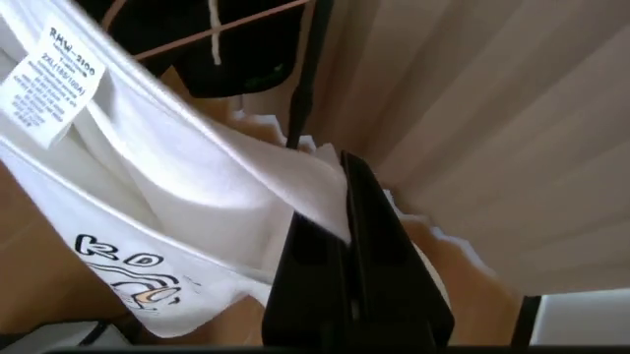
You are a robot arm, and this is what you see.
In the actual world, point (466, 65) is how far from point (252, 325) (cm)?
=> My estimate is 99.7 cm.
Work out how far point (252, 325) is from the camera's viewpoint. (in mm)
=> That's 1071 mm.
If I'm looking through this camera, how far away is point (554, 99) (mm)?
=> Its depth is about 694 mm.
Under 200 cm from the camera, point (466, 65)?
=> yes
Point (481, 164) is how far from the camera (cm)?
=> Roughly 94.9 cm.
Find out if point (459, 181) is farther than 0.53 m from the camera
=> yes
